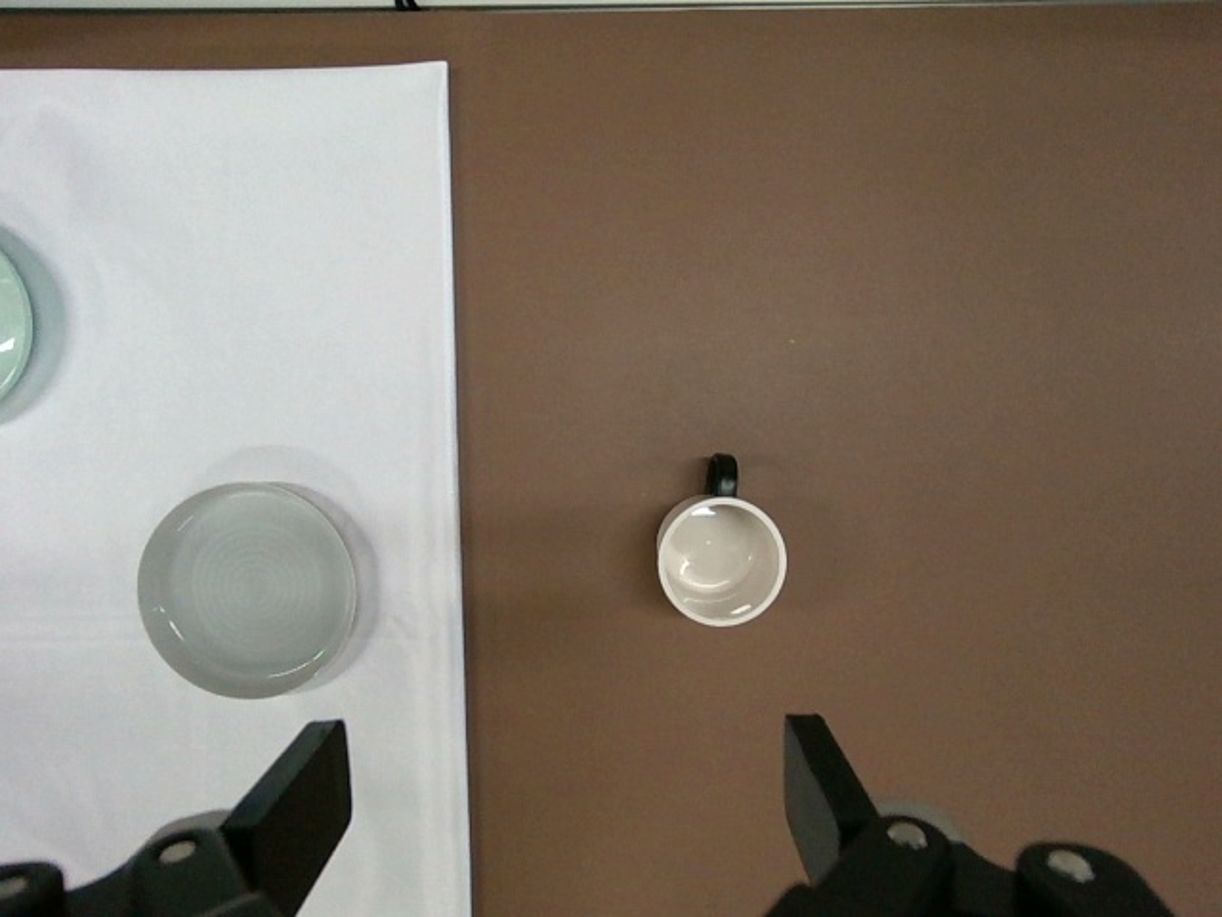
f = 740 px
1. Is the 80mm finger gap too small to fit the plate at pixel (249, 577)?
Yes
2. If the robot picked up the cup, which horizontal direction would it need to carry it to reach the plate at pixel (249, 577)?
Left
